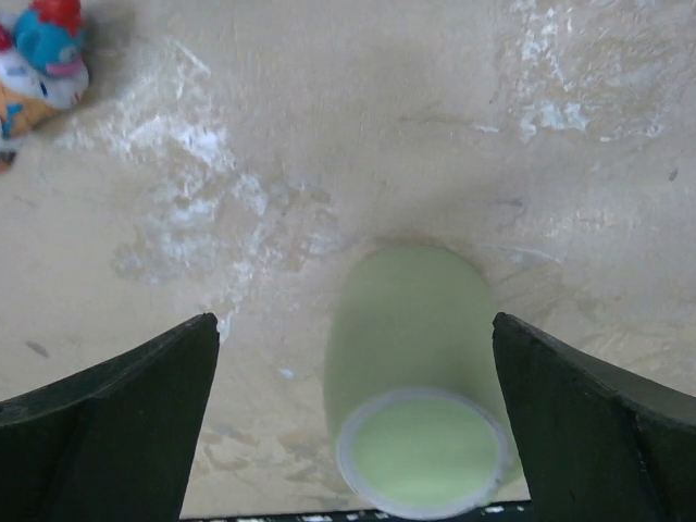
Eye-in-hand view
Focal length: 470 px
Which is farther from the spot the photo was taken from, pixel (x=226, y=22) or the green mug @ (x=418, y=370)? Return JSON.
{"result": "pixel (x=226, y=22)"}

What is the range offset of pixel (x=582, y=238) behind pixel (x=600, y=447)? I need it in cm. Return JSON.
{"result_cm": 14.2}

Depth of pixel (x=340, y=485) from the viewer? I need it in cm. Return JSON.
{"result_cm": 29.6}

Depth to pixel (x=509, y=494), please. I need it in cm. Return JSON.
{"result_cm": 28.5}

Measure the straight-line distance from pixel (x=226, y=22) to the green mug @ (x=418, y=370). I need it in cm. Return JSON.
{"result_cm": 16.8}

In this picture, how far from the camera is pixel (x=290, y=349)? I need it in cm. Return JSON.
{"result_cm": 26.4}

